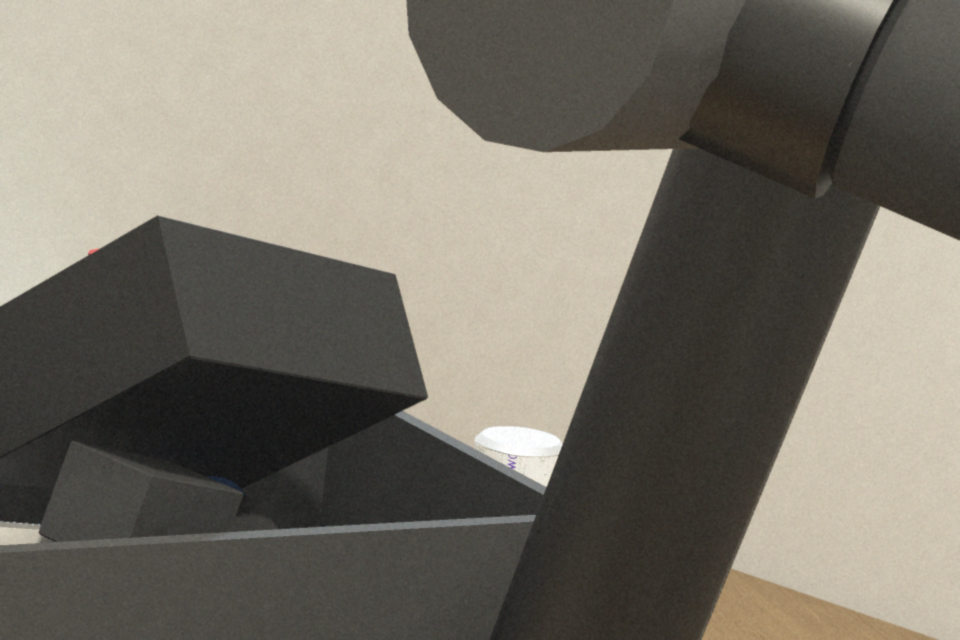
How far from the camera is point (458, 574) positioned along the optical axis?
3.221 feet

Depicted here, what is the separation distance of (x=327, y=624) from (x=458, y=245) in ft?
13.597

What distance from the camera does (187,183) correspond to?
567.3 cm

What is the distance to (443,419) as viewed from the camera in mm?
5153

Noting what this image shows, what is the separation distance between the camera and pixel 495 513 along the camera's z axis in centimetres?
107.9

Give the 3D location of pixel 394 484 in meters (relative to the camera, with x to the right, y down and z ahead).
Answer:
(-0.045, 0.086, 1.164)

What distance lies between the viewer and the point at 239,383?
0.989 m

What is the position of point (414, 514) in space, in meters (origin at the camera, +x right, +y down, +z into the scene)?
(-0.034, 0.100, 1.146)

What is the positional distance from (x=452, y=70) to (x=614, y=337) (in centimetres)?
16.7

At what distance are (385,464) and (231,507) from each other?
6.51 inches

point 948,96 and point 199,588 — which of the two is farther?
point 199,588

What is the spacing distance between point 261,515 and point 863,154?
534mm

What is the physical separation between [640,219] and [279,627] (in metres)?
3.841

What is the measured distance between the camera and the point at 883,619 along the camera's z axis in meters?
4.419

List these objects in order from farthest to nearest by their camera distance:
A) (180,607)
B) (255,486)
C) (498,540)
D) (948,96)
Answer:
(255,486), (498,540), (180,607), (948,96)

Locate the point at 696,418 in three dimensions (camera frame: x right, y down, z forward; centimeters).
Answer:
(7.2, 3.3, 73.9)

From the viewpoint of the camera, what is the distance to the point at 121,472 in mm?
970

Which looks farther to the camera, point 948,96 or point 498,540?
point 498,540

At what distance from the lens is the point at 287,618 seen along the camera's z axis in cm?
94.1

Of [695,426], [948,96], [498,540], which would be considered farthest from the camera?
[498,540]

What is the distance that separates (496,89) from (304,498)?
0.649 meters

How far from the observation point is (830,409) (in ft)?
14.652

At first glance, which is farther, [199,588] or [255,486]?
[255,486]
